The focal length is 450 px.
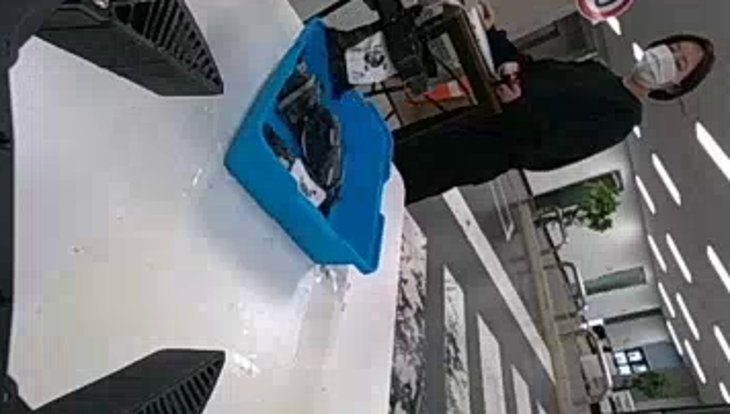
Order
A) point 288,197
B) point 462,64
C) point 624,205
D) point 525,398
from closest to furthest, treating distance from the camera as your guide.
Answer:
point 288,197, point 462,64, point 525,398, point 624,205

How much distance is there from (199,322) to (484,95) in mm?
1251

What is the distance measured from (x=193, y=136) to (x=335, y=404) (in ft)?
1.115

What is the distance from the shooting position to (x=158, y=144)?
1.381ft

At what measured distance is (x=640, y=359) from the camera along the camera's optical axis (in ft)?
23.358

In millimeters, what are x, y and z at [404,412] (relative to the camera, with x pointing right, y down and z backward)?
(199, 1023, -2167)

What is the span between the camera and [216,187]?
469mm

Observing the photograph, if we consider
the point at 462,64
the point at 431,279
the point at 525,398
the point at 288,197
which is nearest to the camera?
the point at 288,197

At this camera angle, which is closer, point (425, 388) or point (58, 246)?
point (58, 246)

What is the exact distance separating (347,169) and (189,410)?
58.5 centimetres

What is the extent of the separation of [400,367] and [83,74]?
2168 mm

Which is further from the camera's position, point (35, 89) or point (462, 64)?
point (462, 64)

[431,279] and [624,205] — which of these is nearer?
[431,279]

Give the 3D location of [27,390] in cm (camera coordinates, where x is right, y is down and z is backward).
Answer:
(-20.2, 11.0, -27.2)

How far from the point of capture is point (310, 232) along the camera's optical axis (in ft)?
1.708

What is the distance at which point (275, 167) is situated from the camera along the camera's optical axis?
0.455 metres

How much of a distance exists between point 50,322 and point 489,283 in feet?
14.783

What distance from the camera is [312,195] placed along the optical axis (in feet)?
1.849

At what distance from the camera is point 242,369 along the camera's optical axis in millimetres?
421

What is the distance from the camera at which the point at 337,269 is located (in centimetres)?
62.5

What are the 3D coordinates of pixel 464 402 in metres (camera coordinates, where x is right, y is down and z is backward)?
(0.666, 1.313, -2.908)

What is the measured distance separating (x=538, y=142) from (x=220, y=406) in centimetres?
138.5

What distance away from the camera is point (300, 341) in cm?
50.5
